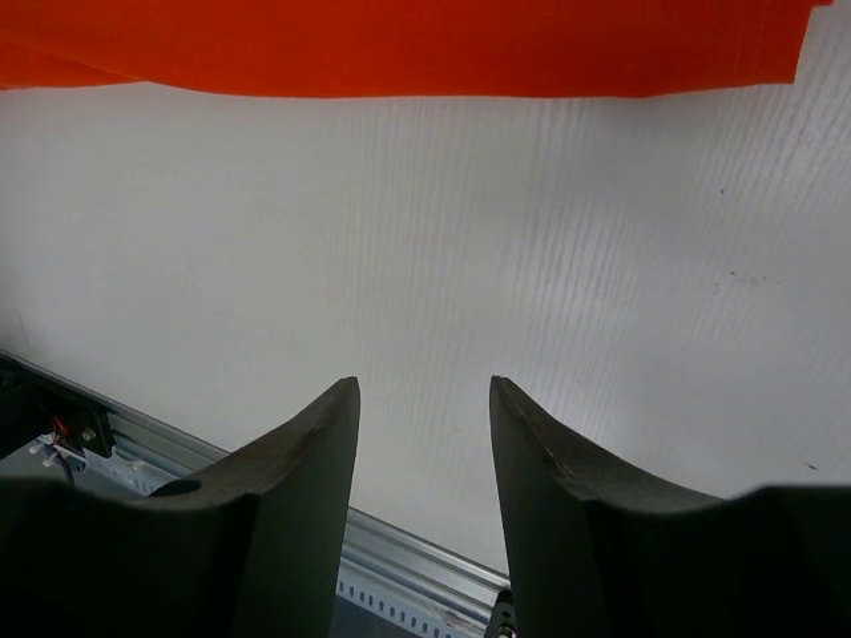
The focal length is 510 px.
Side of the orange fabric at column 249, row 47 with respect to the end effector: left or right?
Left.
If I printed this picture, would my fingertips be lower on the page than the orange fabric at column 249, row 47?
Yes.
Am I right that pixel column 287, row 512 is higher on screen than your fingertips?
No.
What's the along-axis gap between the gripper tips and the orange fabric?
17.2 cm.
